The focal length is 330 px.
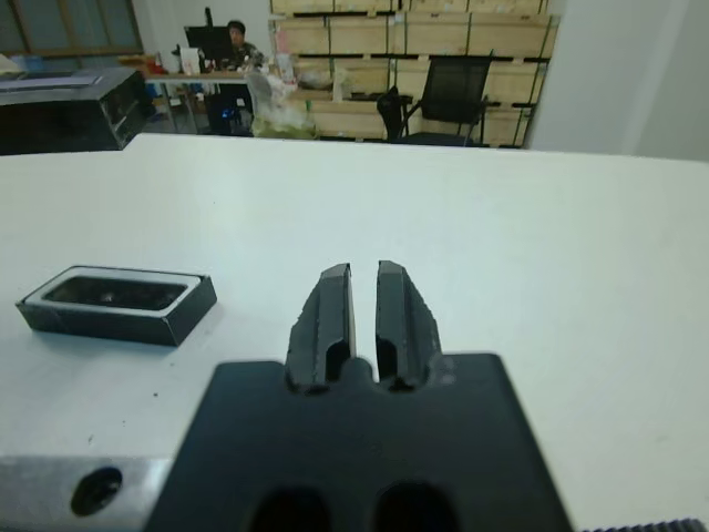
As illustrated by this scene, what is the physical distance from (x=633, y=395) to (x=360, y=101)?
108.40 inches

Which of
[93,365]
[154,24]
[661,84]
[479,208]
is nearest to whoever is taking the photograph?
[93,365]

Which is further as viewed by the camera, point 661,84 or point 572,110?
point 572,110

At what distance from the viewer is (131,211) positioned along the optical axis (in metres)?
0.373

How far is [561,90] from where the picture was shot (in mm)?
2141

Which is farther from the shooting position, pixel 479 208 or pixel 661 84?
pixel 661 84

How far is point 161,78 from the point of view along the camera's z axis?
9.311 feet

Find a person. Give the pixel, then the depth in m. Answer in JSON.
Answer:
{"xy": [236, 38], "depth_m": 3.279}

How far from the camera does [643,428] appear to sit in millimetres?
157

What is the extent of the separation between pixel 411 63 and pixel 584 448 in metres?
2.867

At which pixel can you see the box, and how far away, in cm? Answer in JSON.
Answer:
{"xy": [117, 302], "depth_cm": 20.1}

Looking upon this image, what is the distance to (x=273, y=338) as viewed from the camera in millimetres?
206

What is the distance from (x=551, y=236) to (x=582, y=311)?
0.399 feet

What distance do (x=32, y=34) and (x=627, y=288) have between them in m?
5.266

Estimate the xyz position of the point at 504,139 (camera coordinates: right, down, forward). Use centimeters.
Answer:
(108.7, -114.0, 257.7)

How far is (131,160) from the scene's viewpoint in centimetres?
54.8

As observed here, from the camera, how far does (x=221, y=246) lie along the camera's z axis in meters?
0.303

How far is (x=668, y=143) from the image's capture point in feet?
6.003

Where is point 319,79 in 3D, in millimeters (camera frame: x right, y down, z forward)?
(-369, -1634, 2614)
